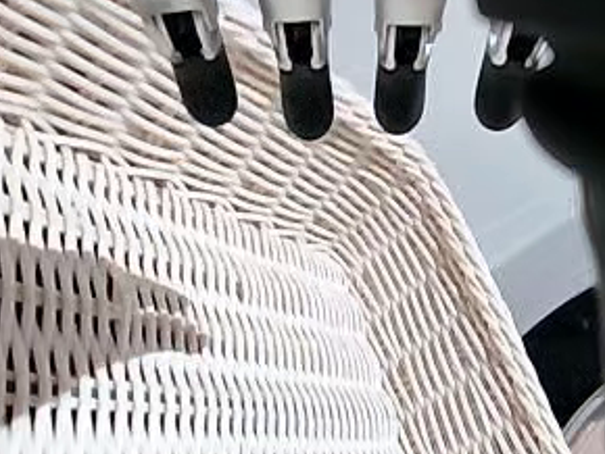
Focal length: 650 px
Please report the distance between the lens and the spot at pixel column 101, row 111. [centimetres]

roughly 20.2 centimetres

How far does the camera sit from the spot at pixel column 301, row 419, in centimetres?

roughly 21.4 centimetres

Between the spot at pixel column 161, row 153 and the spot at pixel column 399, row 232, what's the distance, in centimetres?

roughly 12.1 centimetres

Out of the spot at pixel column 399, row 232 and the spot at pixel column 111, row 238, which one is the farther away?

the spot at pixel column 399, row 232

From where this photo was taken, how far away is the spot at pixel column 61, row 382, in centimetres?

roughly 15.1 centimetres

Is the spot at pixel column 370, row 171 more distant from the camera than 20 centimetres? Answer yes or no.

yes

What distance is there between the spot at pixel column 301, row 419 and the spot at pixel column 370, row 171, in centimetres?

roughly 11.4 centimetres

